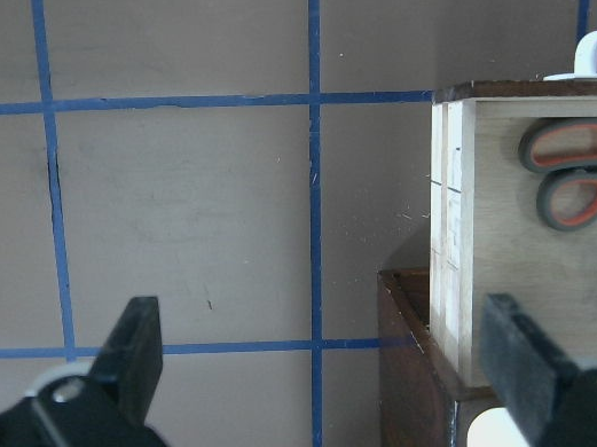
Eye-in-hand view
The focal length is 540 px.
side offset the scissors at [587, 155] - 0.20 metres right
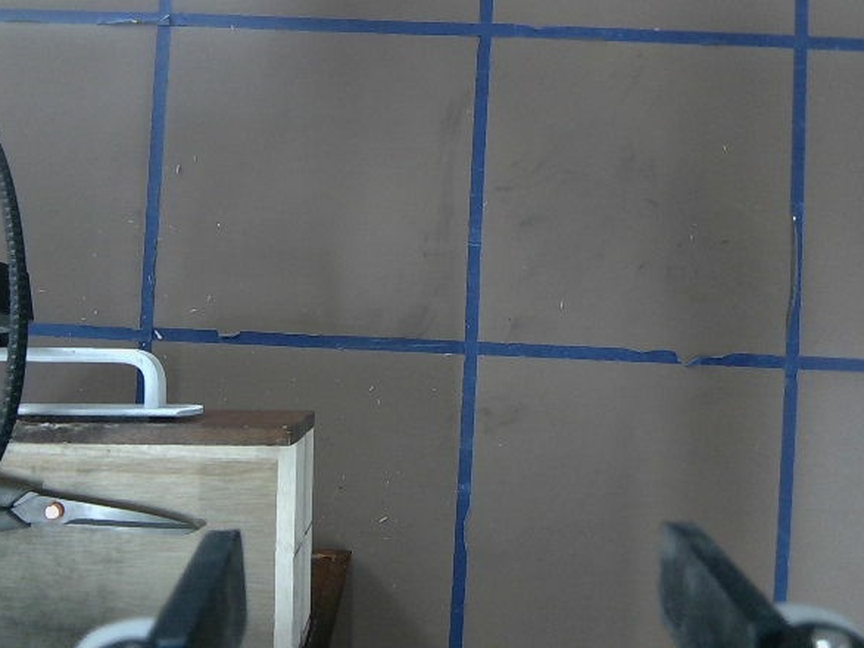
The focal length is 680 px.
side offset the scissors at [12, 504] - 0.22 metres left
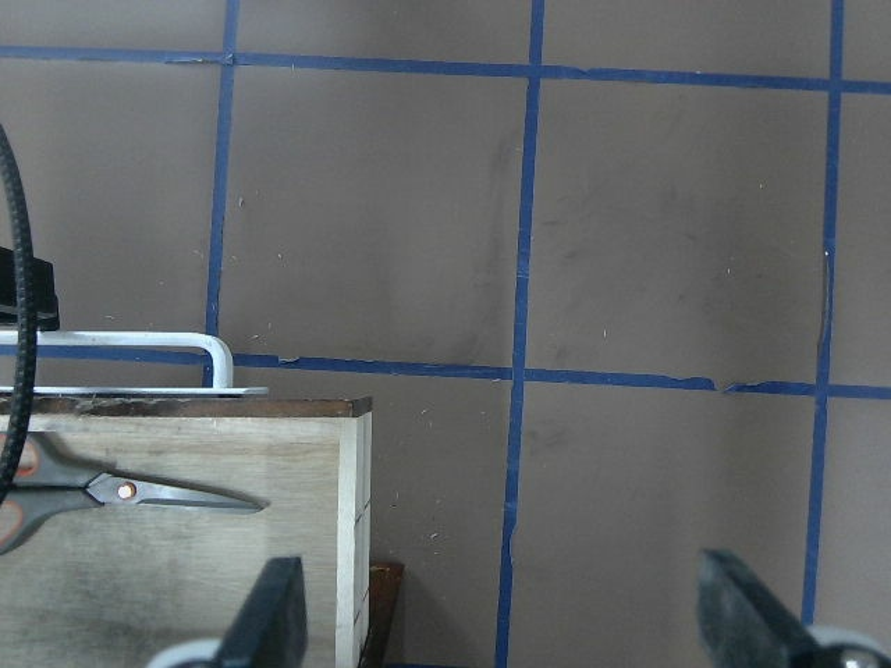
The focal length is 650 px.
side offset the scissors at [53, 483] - 0.24 metres left
